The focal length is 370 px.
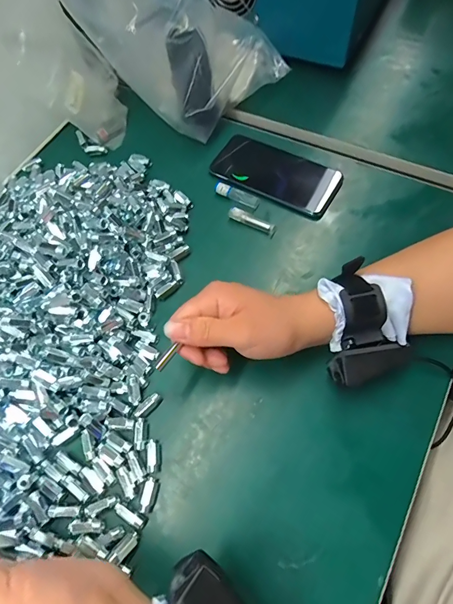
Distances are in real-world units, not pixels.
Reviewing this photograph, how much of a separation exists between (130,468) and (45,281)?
19.5 centimetres

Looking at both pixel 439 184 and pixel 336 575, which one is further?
pixel 439 184

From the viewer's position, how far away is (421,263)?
33.6 centimetres

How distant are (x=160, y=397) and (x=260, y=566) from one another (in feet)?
0.524

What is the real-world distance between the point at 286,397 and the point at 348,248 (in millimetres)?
184

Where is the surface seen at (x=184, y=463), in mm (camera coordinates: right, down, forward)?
(-38, 144, 331)

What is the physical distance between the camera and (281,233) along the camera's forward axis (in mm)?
426

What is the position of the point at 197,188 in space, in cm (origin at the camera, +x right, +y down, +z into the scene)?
(-3.6, -13.8, 45.5)

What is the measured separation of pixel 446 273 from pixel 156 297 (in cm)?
27.9

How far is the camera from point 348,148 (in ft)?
1.570

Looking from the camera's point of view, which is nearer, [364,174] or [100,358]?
[100,358]

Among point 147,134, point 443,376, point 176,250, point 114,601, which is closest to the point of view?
point 114,601

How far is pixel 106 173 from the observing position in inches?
18.16

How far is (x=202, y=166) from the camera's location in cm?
47.9

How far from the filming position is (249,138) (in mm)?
482

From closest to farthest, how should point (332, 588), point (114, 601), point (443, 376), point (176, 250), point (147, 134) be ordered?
point (114, 601), point (332, 588), point (443, 376), point (176, 250), point (147, 134)

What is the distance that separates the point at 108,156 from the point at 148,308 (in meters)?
0.236

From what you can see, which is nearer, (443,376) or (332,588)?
(332,588)

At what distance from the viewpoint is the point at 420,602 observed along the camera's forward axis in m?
0.389

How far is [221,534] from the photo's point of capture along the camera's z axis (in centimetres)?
30.7

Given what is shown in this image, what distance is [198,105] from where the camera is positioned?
467 millimetres

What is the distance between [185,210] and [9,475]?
0.320m

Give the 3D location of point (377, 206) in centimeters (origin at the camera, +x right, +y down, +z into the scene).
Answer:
(17.4, -11.0, 42.8)
